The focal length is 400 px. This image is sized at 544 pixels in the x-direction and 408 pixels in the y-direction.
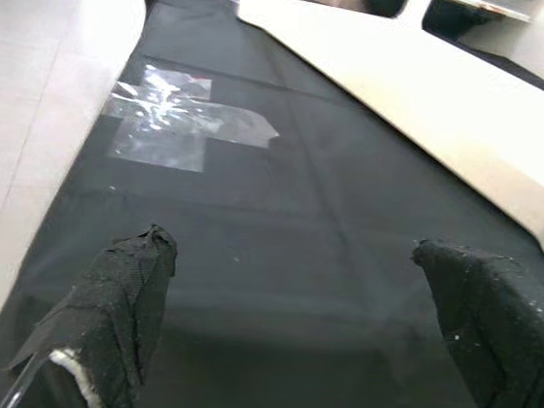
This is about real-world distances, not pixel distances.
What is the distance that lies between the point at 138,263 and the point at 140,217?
109 millimetres

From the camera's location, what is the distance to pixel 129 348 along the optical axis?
0.072 m

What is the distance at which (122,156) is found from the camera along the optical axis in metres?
0.223

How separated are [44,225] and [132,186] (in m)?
0.044

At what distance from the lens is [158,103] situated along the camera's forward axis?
0.272m

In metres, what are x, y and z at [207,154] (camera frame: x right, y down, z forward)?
(-0.037, -0.028, 0.229)

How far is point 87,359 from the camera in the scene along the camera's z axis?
59mm

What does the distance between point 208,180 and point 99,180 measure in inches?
2.13

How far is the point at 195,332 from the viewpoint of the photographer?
5.84 inches

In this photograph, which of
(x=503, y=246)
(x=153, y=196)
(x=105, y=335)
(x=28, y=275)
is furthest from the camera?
(x=503, y=246)

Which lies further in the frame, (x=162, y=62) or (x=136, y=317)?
(x=162, y=62)

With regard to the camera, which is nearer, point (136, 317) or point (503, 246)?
point (136, 317)

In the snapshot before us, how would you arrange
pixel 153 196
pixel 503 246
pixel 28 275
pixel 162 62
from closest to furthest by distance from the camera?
1. pixel 28 275
2. pixel 153 196
3. pixel 503 246
4. pixel 162 62

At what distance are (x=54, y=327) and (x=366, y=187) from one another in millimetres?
212

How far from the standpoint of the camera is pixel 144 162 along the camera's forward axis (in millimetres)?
216

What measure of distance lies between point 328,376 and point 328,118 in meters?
0.211

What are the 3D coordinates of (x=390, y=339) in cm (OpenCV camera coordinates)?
(5.1, 5.8, 16.9)

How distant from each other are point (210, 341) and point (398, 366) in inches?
3.07

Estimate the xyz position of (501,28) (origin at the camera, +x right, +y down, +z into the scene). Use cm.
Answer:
(52.1, -39.8, 88.5)

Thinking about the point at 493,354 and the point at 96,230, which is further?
the point at 96,230

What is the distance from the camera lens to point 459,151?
0.291 metres

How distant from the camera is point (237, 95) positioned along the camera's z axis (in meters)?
0.306

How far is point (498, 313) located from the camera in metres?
0.072
